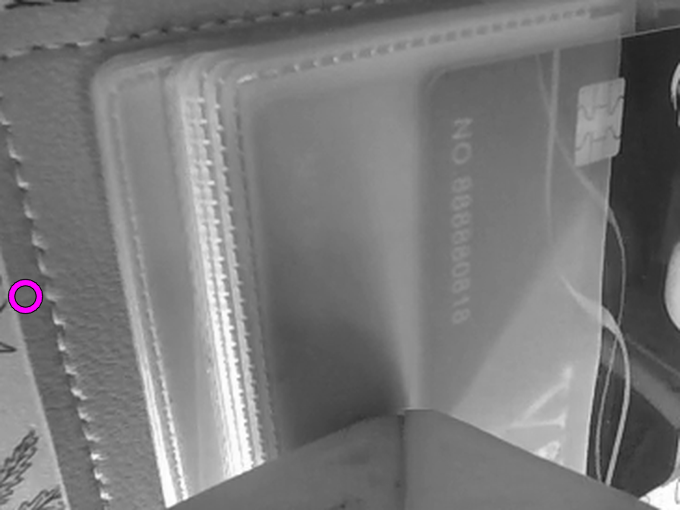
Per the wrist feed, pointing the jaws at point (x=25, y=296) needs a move up.
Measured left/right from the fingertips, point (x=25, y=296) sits 4.1 centimeters left.
